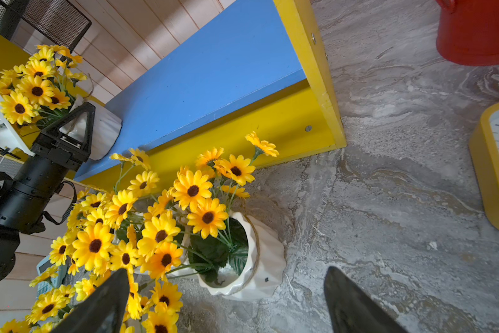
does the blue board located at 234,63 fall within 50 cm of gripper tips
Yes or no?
yes
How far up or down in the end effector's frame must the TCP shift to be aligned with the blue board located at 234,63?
up by 7.0 cm
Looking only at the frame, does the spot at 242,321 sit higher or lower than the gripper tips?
lower
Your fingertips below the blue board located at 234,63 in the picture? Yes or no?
yes
